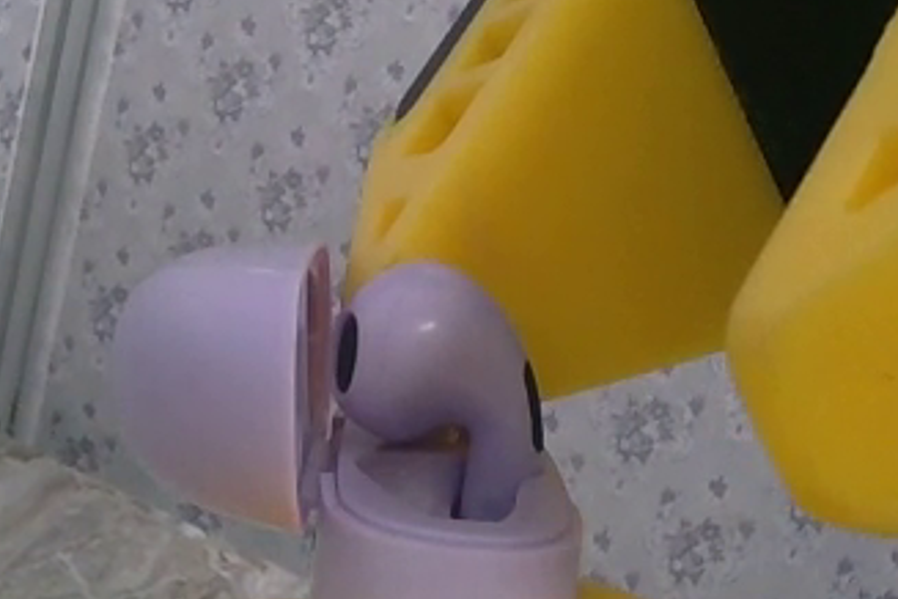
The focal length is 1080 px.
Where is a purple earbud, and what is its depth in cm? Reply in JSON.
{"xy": [429, 358], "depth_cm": 8.3}
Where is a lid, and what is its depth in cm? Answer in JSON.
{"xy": [221, 333], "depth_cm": 7.7}
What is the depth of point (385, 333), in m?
0.085
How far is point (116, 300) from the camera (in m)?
0.838
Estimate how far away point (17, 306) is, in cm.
84.2
